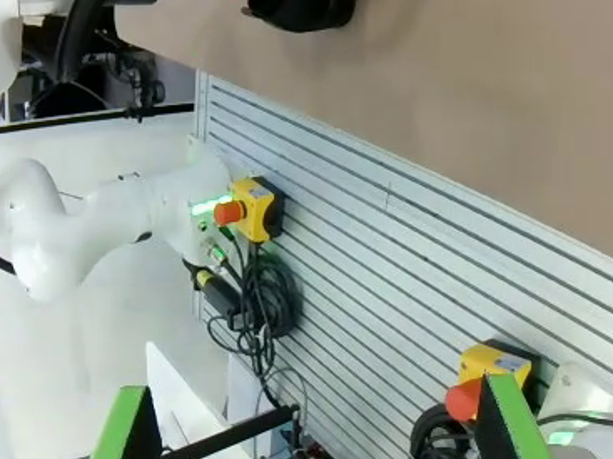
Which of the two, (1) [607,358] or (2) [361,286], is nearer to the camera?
(1) [607,358]

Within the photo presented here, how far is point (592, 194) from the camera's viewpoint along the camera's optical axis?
0.403m

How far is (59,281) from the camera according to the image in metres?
0.855

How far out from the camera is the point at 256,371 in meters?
1.080

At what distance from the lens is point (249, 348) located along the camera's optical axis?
1086 millimetres

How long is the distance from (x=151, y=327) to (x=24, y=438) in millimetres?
431

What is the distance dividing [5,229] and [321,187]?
470mm

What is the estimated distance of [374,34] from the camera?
53.9cm

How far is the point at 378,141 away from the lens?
22.34 inches

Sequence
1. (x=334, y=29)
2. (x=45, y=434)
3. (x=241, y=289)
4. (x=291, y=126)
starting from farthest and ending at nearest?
(x=45, y=434), (x=241, y=289), (x=291, y=126), (x=334, y=29)

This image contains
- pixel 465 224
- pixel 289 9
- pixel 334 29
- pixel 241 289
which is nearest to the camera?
pixel 289 9

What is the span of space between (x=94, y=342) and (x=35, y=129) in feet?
1.712

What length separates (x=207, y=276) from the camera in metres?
1.175

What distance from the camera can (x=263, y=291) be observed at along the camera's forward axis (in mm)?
1018

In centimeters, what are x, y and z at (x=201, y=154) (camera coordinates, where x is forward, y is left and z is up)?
(111.0, 19.5, 13.9)

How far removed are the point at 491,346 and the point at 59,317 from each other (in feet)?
3.335

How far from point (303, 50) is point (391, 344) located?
0.417 meters

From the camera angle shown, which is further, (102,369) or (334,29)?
(102,369)

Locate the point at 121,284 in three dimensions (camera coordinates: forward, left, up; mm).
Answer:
(1376, 434, -130)

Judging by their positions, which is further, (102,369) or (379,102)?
(102,369)

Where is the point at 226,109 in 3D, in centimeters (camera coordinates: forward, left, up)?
(104.6, 14.1, 21.1)

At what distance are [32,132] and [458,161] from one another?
984mm

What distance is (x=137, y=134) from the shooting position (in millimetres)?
1294
